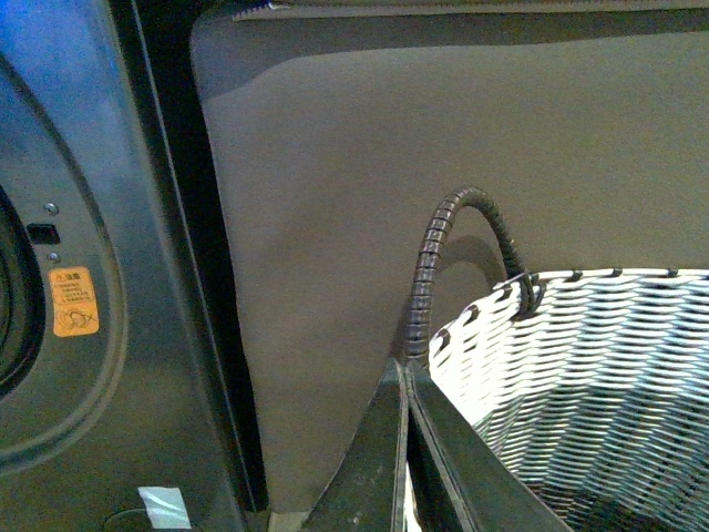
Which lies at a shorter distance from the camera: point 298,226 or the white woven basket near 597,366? point 298,226
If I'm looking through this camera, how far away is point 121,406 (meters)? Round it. approx. 0.38 m
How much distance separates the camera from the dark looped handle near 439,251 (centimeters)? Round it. approx. 21 cm
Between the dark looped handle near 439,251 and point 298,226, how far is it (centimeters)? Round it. approx. 13 cm
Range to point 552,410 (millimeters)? approx. 401 mm
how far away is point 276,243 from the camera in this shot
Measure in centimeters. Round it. approx. 33 cm
